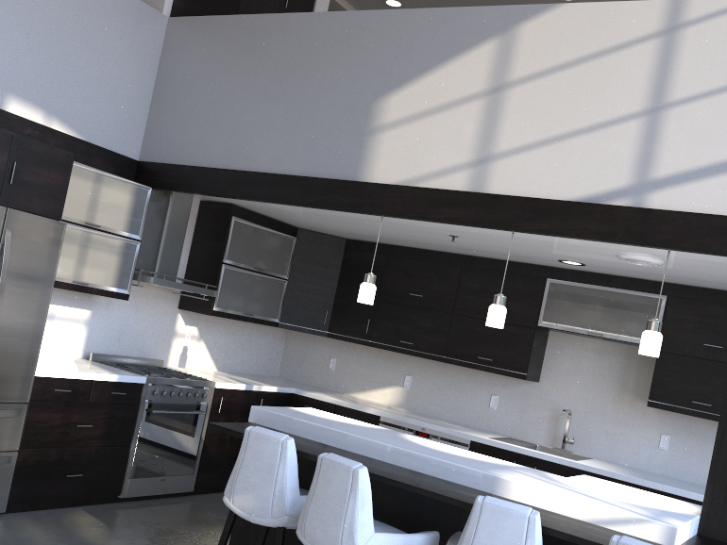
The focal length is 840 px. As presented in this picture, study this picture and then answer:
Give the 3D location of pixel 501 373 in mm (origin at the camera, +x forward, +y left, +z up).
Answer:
(6647, -1097, -807)

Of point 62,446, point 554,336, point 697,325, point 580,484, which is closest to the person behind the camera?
point 580,484

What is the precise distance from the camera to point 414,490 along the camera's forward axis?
3652mm

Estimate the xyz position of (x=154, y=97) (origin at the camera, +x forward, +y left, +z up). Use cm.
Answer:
(624, 155, 130)

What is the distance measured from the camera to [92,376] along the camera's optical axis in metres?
5.25

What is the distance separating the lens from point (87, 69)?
5.73 metres

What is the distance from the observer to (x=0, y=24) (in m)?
5.13

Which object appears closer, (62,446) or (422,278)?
(62,446)

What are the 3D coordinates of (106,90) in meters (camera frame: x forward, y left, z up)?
(5.88, 1.80, 1.28)

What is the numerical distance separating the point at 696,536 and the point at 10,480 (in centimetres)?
374

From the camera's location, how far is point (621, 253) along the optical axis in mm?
5219

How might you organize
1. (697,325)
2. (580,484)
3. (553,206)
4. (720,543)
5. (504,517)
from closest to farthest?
(504,517), (720,543), (580,484), (553,206), (697,325)

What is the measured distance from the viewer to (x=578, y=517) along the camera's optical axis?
367cm

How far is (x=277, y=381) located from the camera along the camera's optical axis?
7528 millimetres

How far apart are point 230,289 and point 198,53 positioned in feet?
6.09

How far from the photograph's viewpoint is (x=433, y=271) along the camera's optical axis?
709cm

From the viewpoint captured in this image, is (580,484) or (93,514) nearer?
(580,484)

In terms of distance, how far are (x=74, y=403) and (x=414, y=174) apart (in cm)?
254

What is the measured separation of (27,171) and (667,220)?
347cm

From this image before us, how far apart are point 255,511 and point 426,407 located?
356cm

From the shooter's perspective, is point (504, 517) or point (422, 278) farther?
point (422, 278)

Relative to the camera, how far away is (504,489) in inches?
152

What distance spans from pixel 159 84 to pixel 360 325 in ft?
8.65
